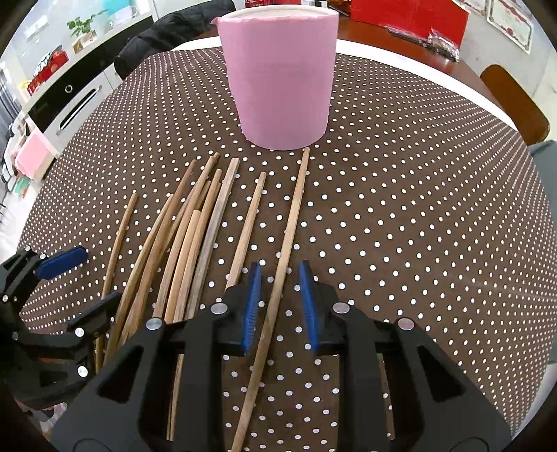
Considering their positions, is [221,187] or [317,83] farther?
[221,187]

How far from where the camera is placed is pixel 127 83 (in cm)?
29.2

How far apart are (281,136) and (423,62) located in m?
0.428

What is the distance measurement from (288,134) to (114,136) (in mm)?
237

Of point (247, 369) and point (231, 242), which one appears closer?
point (247, 369)

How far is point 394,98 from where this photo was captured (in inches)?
8.03

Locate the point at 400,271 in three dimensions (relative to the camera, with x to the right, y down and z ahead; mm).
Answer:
(79, 37, 121)

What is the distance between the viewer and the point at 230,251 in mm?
136

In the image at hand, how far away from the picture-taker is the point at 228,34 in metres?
0.092

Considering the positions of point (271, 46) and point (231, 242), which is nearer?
point (271, 46)

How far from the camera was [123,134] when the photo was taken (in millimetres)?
207

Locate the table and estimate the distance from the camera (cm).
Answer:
(418, 226), 13.3 cm

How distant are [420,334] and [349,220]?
0.303 ft

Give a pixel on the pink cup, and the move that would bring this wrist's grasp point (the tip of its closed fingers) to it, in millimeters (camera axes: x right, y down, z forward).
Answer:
(280, 80), offset (0, -119, -15)

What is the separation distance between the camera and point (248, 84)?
123mm

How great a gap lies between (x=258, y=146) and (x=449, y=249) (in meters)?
0.175

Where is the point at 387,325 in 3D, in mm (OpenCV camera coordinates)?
(43, 44, 70)

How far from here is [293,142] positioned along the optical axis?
165 millimetres

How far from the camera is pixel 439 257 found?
12.1 cm
